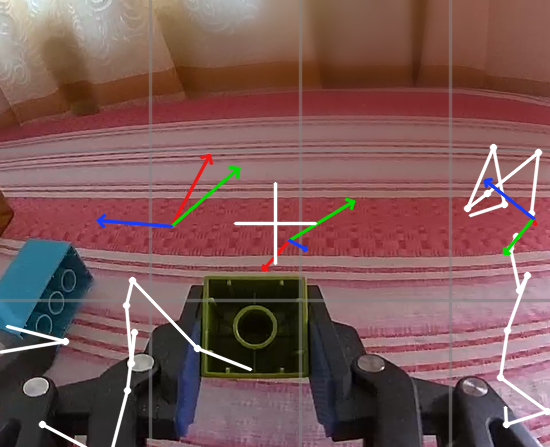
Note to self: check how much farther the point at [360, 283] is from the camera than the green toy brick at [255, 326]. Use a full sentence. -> Compared with the green toy brick at [255, 326], the point at [360, 283] is farther from the lens by 0.074 m.
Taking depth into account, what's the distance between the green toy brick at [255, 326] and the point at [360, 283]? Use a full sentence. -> distance from the green toy brick at [255, 326] to the point at [360, 283] is roughly 0.089 m
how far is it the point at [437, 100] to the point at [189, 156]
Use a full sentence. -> In the real scene, the point at [437, 100] and the point at [189, 156] are separated by 0.256 m, point to point.
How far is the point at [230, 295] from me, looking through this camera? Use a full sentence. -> The distance between the camera and the point at [230, 295] comes out to 0.109 m.
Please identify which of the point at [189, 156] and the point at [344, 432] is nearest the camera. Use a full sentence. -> Of the point at [189, 156] and the point at [344, 432], the lower depth value goes to the point at [344, 432].
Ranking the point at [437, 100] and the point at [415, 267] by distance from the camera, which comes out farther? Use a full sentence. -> Of the point at [437, 100] and the point at [415, 267], the more remote from the camera is the point at [437, 100].
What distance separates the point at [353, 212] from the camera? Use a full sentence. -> Relative to the camera, the point at [353, 212] sits at a depth of 0.216 m.
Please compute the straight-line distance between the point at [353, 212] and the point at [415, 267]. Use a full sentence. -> From the point at [353, 212] to the point at [415, 267] it is 0.054 m.
